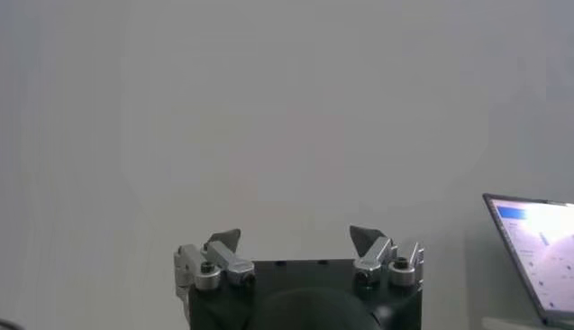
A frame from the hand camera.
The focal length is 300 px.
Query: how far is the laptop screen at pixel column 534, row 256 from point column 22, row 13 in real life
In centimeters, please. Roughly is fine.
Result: About 105 cm
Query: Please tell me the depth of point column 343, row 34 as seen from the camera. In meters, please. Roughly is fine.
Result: About 0.67 m
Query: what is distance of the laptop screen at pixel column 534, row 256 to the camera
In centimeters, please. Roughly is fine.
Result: About 55 cm
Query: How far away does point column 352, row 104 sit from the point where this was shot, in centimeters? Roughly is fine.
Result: About 66 cm
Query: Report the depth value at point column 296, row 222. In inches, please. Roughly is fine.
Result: About 24 in
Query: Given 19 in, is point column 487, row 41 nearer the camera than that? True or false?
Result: False
